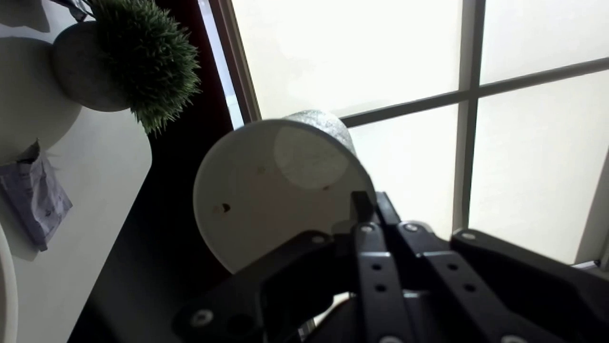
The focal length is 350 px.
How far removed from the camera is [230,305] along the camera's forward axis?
0.090 meters

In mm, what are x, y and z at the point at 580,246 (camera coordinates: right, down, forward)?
(1740, 463, 2227)

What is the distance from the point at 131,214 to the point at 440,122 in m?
1.298

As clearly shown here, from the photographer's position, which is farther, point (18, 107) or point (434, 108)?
point (434, 108)

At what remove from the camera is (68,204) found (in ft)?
1.017

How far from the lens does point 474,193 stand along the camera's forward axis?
182.1cm

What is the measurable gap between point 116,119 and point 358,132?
118.7cm

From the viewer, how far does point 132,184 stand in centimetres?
46.2

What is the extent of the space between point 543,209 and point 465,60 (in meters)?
1.113

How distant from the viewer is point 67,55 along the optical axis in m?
0.331

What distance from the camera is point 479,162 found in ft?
5.654

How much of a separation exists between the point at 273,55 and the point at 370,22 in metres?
0.379

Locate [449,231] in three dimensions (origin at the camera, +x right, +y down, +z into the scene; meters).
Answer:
(0.799, 0.326, 1.962)

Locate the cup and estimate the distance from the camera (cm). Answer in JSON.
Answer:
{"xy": [266, 200], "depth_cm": 20.8}

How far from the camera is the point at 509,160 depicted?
1.751 m

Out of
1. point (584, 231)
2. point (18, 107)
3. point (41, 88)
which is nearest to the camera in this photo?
point (18, 107)

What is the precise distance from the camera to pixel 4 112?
0.863 ft
